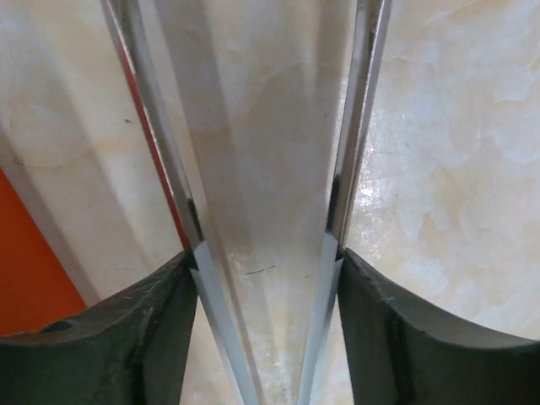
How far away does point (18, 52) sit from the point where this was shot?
about 12.0 centimeters
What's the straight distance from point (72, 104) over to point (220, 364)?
about 13.0 centimeters
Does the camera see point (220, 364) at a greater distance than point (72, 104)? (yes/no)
yes
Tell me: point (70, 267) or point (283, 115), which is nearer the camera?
point (283, 115)
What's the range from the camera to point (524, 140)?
about 13.9 centimeters
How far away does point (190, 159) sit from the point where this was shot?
about 13.7 centimeters
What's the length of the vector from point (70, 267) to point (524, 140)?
about 18.9 centimeters
